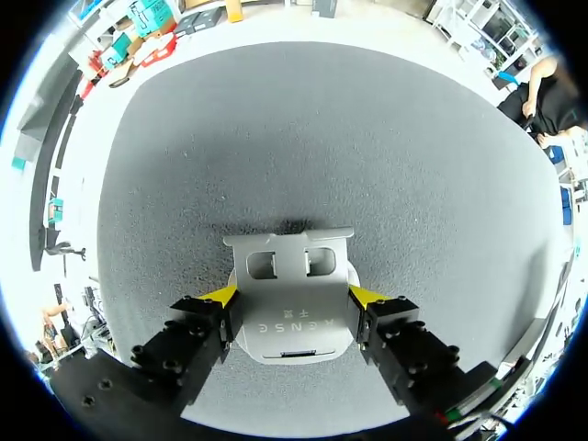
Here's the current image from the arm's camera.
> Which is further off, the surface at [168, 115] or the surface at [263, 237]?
The surface at [168, 115]
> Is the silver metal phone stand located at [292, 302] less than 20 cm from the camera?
Yes
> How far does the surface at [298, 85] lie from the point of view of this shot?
12.1 cm
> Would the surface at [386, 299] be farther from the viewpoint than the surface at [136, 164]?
No
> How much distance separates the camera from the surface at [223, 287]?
10.8 cm
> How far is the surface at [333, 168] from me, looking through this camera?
11.5 cm
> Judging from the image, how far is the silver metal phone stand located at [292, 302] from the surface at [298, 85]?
14.4 cm
